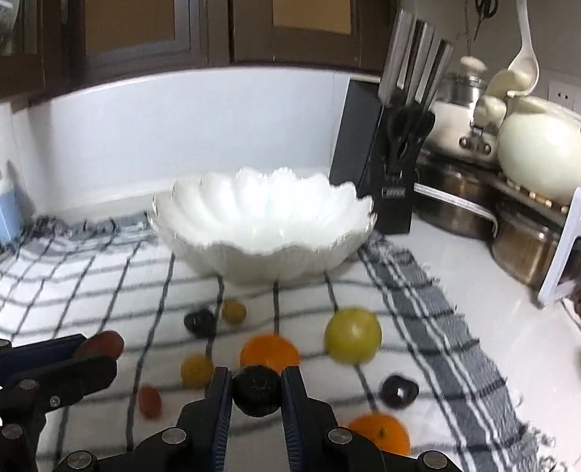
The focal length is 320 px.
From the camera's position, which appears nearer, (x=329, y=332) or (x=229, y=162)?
(x=329, y=332)

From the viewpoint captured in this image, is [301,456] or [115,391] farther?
[115,391]

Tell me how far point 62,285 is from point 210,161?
32.7cm

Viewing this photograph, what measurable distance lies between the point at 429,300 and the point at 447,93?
14.71 inches

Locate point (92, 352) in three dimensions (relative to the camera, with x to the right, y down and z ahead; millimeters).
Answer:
(-90, 51, 117)

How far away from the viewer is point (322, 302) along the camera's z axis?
321 mm

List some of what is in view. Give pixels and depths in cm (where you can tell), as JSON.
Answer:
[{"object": "small black plum", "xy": [257, 391], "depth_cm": 10.7}, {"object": "knife block", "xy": [375, 162], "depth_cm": 43.3}, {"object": "cream teapot", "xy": [542, 157]}, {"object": "white scalloped bowl", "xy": [262, 229], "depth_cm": 45.9}, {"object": "dark plum", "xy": [399, 391], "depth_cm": 20.0}, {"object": "green-yellow fruit", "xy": [353, 336], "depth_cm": 23.3}]

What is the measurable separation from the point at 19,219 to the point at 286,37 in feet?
1.982

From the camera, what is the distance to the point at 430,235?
49.4 centimetres

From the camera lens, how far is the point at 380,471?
0.058 metres

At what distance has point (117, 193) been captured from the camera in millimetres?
511

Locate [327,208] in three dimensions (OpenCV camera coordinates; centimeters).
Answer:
(5.5, -4.2, 47.3)

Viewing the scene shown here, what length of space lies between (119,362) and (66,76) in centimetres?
55.8

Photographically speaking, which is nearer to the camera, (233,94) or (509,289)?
(509,289)

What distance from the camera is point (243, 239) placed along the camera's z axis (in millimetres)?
430

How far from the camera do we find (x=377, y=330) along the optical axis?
236mm

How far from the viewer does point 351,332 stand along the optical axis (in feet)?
0.769

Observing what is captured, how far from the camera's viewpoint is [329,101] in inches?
21.89
